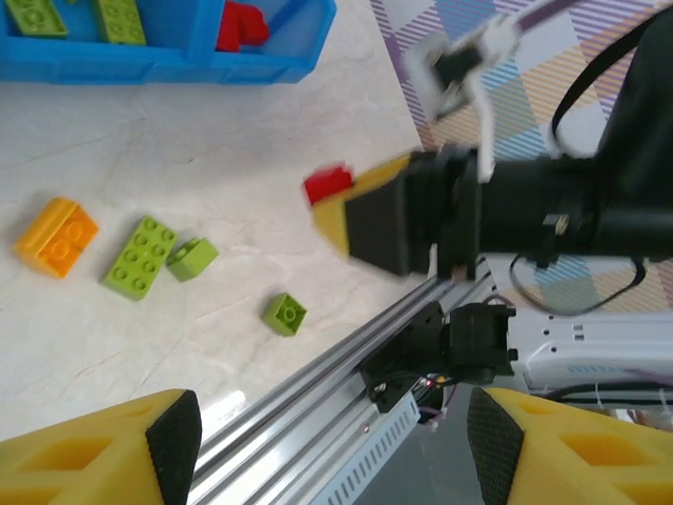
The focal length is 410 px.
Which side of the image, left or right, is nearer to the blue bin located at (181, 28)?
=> left
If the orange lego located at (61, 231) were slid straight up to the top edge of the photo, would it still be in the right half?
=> no
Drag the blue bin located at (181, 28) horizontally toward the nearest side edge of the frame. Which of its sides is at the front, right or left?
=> left
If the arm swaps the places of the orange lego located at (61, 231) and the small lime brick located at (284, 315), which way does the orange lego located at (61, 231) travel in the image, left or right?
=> right
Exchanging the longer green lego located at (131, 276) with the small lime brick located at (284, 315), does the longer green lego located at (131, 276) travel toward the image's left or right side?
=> right
